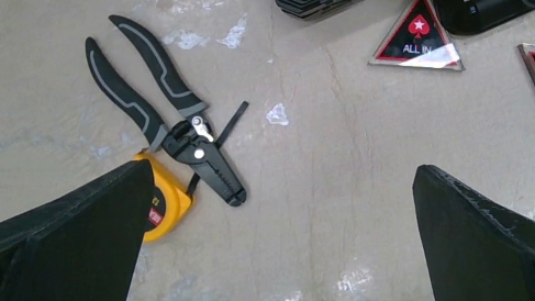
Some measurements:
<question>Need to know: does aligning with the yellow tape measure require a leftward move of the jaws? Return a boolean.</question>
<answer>True</answer>
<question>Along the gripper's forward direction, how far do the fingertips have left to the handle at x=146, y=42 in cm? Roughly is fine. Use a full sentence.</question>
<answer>The axial distance from the jaws to the handle at x=146, y=42 is 19 cm.</answer>
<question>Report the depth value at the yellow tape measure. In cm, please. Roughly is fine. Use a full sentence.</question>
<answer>Looking through the camera, the yellow tape measure is about 35 cm away.</answer>
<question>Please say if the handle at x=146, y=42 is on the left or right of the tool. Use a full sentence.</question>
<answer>To line up with the handle at x=146, y=42, the gripper must shift left.</answer>
